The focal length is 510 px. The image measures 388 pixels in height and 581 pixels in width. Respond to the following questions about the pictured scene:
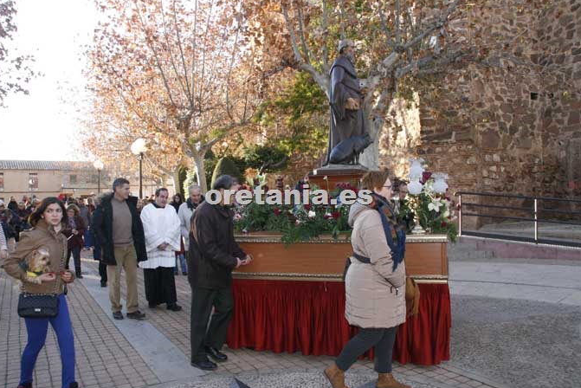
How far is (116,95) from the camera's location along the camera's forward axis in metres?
20.5

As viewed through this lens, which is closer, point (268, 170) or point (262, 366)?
point (262, 366)

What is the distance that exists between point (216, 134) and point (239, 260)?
496 inches

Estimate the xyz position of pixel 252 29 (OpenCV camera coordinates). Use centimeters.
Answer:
(-92, -397, 1230)

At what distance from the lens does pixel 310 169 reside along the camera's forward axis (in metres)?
23.6

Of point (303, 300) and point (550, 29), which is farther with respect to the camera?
point (550, 29)

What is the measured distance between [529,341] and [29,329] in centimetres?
487

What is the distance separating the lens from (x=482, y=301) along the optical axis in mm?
7462

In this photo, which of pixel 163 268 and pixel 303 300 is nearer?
pixel 303 300

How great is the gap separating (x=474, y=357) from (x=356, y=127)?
3.37m

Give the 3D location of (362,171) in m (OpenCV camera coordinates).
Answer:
(0.92, -0.29, 6.56)

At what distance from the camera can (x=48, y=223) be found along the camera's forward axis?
13.1 ft

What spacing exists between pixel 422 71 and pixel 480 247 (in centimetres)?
435

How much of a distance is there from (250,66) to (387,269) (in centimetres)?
1361

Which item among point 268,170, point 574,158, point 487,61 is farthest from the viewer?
point 268,170

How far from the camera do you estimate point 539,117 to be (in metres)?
16.5

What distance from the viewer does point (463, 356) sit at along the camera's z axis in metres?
5.05

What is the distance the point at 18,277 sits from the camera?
3794mm

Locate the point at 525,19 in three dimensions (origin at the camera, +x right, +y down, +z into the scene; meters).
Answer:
(7.44, -5.53, 16.16)

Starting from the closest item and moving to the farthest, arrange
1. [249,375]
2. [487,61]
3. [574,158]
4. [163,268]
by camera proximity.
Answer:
[249,375], [163,268], [487,61], [574,158]

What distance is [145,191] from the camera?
6145 centimetres

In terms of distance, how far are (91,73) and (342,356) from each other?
18242 mm

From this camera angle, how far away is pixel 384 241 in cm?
381
